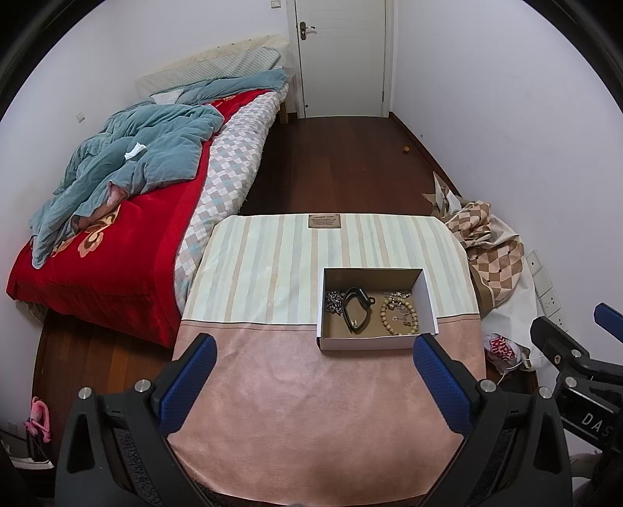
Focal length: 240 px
Q1. At what distance from the camera does pixel (199, 140) appear? A rough figure will do.
A1. 71 centimetres

Q2. If I'm looking through this camera, how far away is pixel (257, 460)? A rough figure will do.
A2. 27 centimetres

Q3. I need to know which of pixel (257, 250) and pixel (180, 156) is farther from the camera.
A3. pixel (180, 156)

Q4. Could you tell me how far apart pixel (257, 250) and pixel (180, 156) really are? A rough figure will do.
A4. 46 centimetres

Q5. Depth to pixel (469, 367), please. A rough figure will do.
A5. 34 centimetres

Q6. Depth check: which is nearer the camera, pixel (296, 75) or pixel (149, 101)?
A6. pixel (149, 101)

